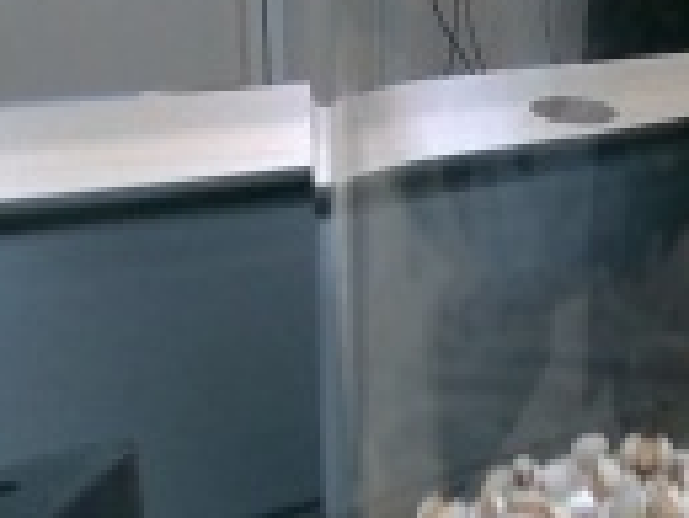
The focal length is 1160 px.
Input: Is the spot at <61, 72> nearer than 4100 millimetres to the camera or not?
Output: Yes.
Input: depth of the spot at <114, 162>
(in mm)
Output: 510 millimetres.
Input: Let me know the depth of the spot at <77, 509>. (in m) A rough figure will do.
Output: It's roughly 0.08 metres from the lens.
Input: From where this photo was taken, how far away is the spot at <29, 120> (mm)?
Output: The camera is 572 millimetres from the spot at <29, 120>.
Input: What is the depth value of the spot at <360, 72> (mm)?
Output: Close to 94 millimetres.
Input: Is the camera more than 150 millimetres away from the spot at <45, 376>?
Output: Yes.
